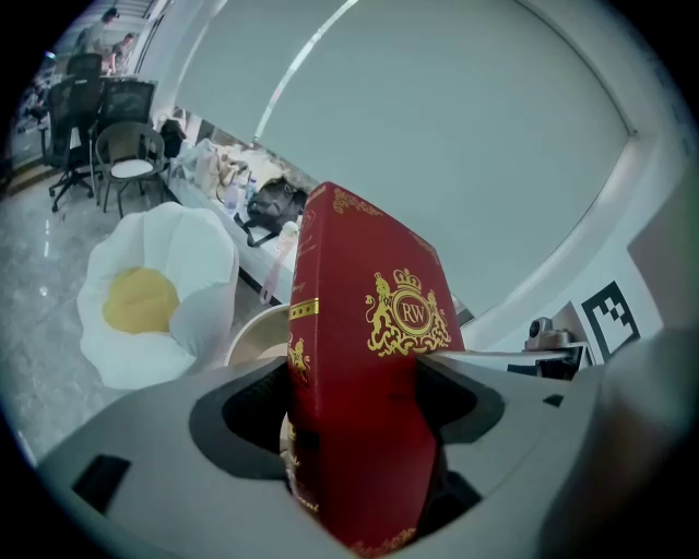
Depth-wise, the surface at x=411, y=427 or the surface at x=390, y=137: which comes first?
the surface at x=411, y=427

Point to the book.
x=365, y=382

So how far away from us is the surface at x=251, y=180 in this picture in cm? Roughly is fine.
~81 cm

